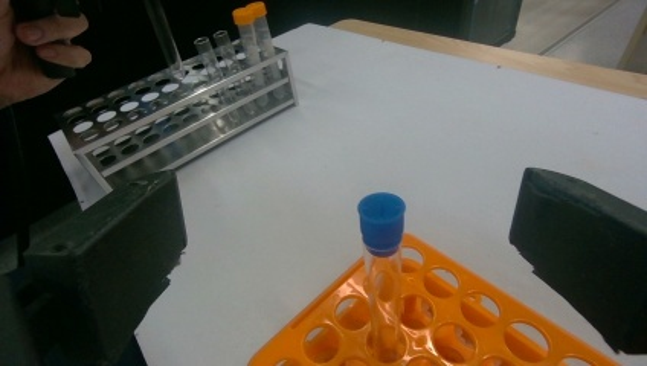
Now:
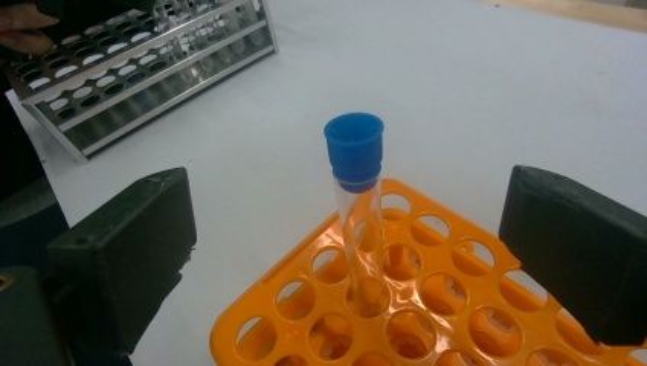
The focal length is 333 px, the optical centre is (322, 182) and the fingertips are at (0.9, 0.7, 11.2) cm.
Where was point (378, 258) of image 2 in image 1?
[395, 308]
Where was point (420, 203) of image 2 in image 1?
[432, 257]
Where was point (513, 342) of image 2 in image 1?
out of view
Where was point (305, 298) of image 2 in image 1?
[328, 342]
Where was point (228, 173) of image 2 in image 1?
[251, 219]
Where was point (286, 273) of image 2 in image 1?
[312, 319]
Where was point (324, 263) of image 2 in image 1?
[344, 309]
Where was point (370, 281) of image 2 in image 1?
[387, 328]
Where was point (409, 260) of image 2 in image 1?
[422, 308]
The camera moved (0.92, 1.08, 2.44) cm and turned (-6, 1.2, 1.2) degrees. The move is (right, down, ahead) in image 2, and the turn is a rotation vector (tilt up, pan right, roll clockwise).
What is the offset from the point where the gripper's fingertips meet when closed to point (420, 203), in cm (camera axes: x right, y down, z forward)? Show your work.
In image 1: (432, 257)
Lens distortion: small
Corrected for the turn = (432, 257) rotated by (6, -1.2, -1.2) degrees = (424, 219)
Disparity in y = 219 - 203 = 16 px
Pixels from centre = 219 - 182 = 37 px
Depth = (focal length · move down - pixels from centre · move ahead) / disparity = (333 · 1.08 - 37 · 2.44) / 16 = (359.64 - 90.28) / 16 = 269.36 / 16 = 16.8 cm
Right of the camera = (x - centre x) · depth / focal length = (420 - 322) · 16.8 / 333 = 4.9 cm
Down from the camera = (y - centre y) · depth / focal length = (203 - 182) · 16.8 / 333 = 1.1 cm
From the fingertips = (right, down, depth) - fingertips = (4.9, 1.1, 16.8) - (0.9, 0.7, 11.2) = (4.0, 0.4, 5.6) cm
Between the fingers? no
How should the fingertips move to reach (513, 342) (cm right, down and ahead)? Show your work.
In image 1: out of view, so can't triangulate
Depth by eye ≈ 12.5 cm
Right of the camera = (x - centre x) · depth / focal length = (513 - 322) · 12.5 / 333 = 7.2 cm
Down from the camera = (y - centre y) · depth / focal length = (342 - 182) · 12.5 / 333 = 6.0 cm
From the fingertips = (right, down, depth) - fingertips = (7.2, 6.0, 12.5) - (0.9, 0.7, 11.2) = (6.3, 5.3, 1.3) cm
Between the fingers? no
